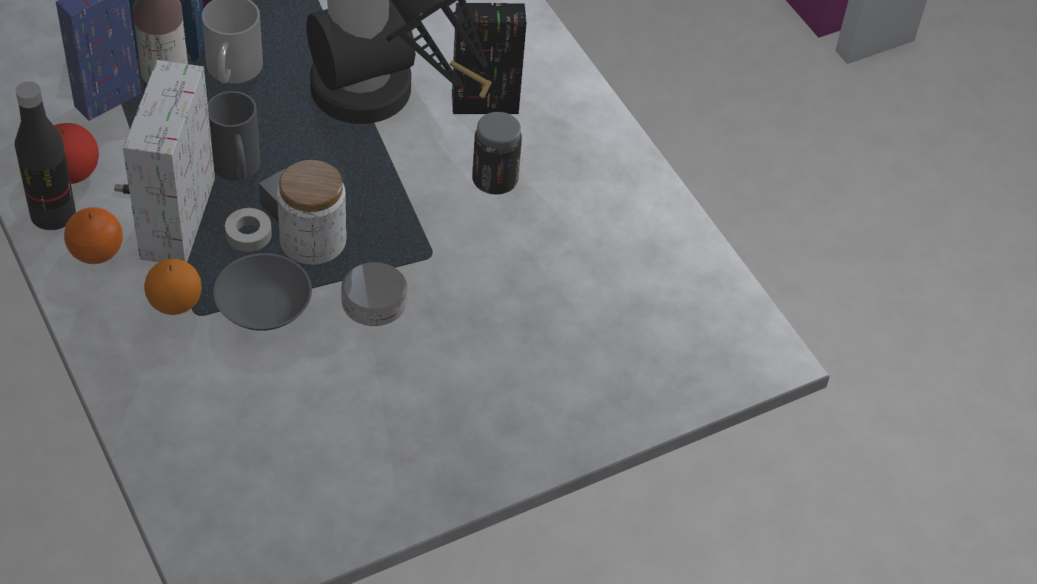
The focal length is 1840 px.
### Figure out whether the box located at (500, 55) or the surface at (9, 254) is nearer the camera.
box located at (500, 55)

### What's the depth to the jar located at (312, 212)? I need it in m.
2.35

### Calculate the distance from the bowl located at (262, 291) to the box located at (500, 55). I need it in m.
0.47

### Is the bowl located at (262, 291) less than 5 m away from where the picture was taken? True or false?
True.

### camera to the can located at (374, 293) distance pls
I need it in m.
2.36

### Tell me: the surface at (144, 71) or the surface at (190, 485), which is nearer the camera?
surface at (190, 485)

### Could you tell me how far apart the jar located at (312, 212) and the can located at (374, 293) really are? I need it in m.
0.13

